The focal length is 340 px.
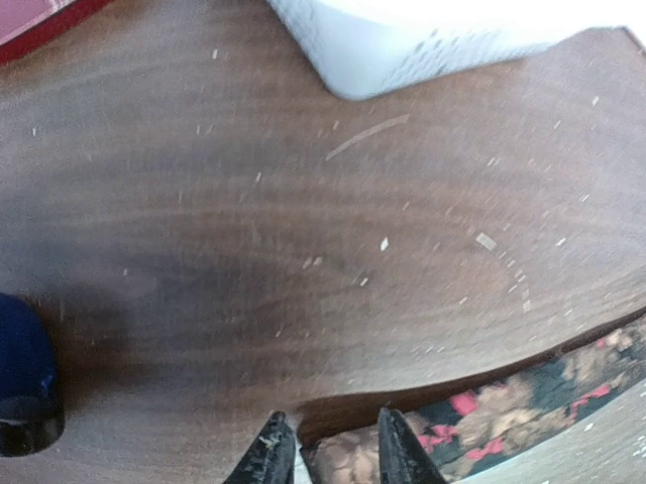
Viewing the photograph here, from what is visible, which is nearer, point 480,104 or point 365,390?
point 365,390

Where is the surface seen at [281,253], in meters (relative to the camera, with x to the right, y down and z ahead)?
(-0.025, 0.001, 0.161)

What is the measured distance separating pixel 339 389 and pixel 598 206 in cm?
22.1

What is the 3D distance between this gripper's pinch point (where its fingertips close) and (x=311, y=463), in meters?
0.07

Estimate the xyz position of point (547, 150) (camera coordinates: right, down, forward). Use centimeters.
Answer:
(15.0, -7.0, 19.7)

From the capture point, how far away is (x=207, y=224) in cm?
15.8

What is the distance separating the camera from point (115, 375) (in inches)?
5.45

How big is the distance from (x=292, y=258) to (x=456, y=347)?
9.6 centimetres

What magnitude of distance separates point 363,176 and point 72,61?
0.726 feet

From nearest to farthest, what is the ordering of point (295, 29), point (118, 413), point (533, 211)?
point (118, 413) → point (295, 29) → point (533, 211)

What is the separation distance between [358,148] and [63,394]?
0.21 m

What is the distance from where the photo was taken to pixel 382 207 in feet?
0.56

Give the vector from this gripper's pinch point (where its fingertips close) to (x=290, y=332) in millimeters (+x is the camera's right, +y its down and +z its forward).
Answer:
(-21, -15, 61)

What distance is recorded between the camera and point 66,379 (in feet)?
0.43

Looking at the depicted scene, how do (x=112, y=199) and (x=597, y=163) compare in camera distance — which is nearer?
(x=112, y=199)

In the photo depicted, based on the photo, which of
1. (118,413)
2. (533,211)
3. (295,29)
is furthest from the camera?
(533,211)

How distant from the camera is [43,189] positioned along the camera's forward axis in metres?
0.15

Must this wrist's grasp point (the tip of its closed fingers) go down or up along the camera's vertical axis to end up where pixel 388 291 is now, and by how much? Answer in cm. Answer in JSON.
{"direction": "up", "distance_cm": 3.2}

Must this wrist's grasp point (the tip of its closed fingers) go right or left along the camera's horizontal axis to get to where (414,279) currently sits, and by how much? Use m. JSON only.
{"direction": "right", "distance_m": 0.040}

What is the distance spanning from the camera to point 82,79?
16.3 centimetres

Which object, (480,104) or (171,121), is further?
(480,104)

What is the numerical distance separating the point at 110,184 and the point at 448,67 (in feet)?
0.66

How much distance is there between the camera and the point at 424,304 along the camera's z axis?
16.6cm

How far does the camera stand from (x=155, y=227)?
0.15m

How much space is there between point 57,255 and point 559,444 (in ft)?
1.06

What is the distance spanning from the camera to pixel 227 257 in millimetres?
157

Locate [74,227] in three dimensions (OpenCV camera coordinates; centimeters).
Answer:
(-14.0, -1.3, 14.8)
